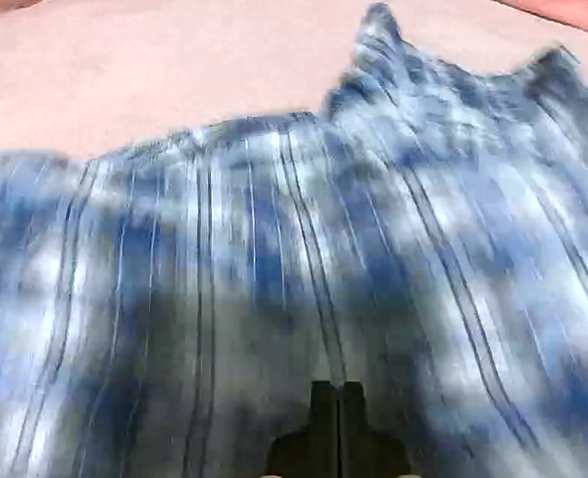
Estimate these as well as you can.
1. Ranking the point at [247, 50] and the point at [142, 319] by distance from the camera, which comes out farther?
point at [247, 50]
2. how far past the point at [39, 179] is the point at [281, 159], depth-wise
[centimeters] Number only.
3.7
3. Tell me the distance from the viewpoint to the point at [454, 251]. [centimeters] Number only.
13.4
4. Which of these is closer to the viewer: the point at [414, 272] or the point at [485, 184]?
point at [414, 272]
